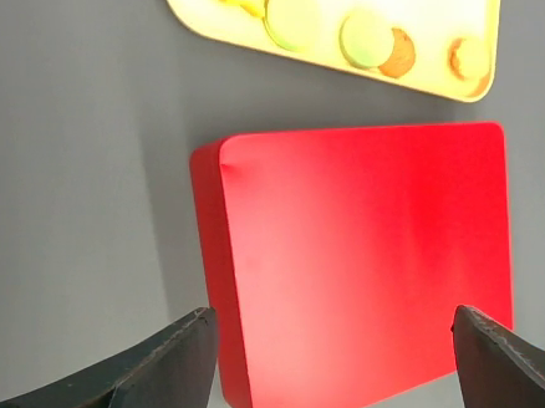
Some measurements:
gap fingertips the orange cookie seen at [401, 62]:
0.329 meters
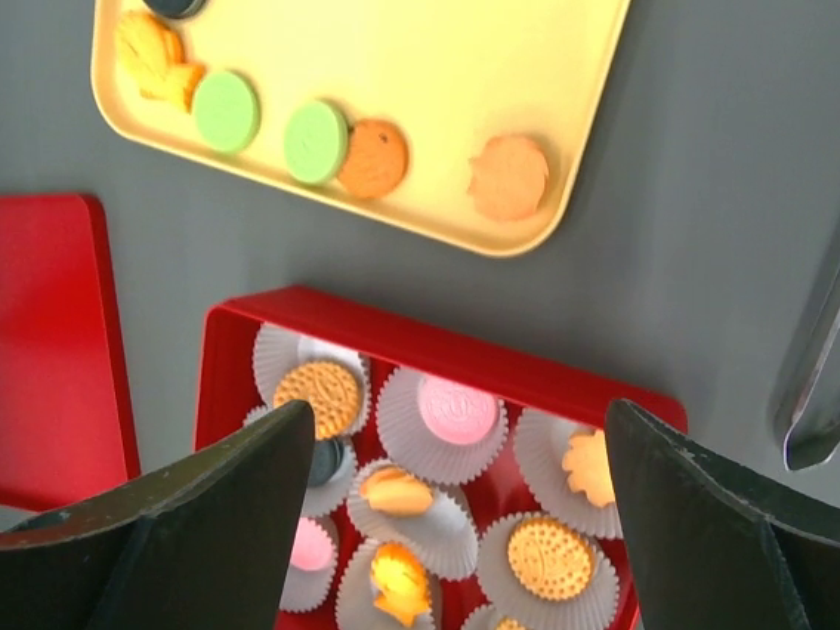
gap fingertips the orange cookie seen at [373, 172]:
0.200 meters
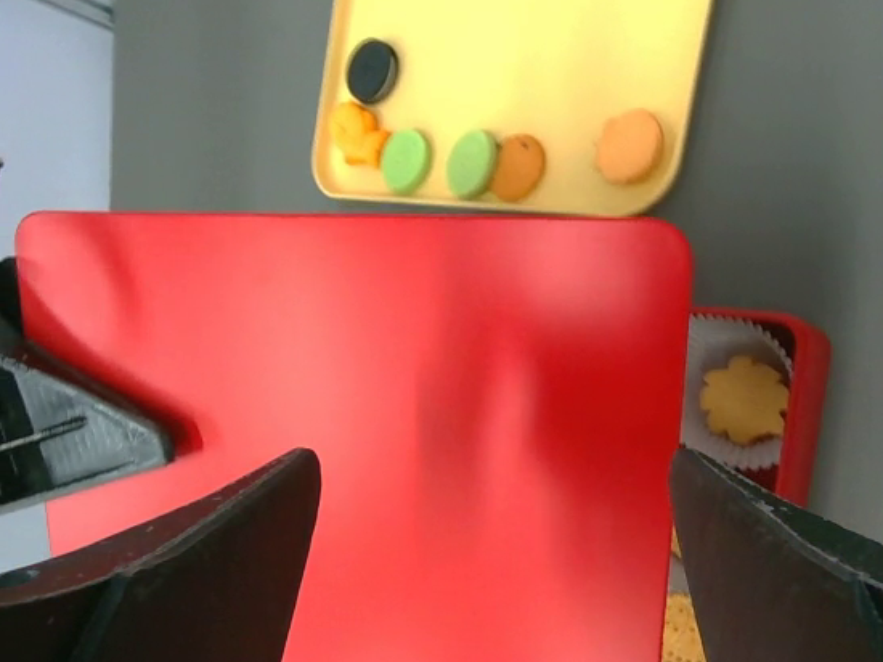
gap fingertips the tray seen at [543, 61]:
0.329 meters
